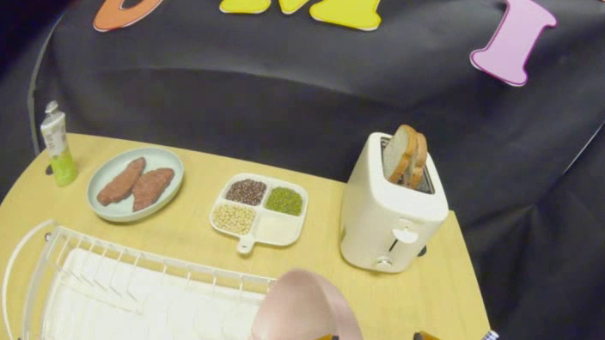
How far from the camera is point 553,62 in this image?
424 mm

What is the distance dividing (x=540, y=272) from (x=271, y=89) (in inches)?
37.46

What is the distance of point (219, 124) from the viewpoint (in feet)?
2.213

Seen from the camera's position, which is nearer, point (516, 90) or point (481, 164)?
point (516, 90)

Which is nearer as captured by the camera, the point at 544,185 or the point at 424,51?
the point at 424,51

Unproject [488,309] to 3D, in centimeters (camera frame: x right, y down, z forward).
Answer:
(64.0, 54.7, 68.8)

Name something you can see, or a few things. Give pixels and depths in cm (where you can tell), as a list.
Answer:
- tube [59,145]
- white toaster [388,215]: 37.3 cm
- white dish rack [113,318]
- pink plate [302,318]
- desk [422,301]: 40.7 cm

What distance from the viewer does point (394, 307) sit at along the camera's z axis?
1.285ft

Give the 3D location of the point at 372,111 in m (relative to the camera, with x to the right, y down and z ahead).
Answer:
(0.151, -0.160, 0.616)

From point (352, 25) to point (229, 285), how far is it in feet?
1.957

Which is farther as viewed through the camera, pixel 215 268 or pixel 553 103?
pixel 553 103

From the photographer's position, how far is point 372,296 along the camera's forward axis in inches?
16.08

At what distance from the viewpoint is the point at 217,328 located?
1.029 feet

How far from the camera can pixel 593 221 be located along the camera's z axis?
16.59 inches

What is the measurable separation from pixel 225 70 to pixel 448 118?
53.4cm

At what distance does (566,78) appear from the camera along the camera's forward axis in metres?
0.433

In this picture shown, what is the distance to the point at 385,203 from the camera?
0.367 meters

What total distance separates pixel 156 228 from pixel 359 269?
1.260 ft
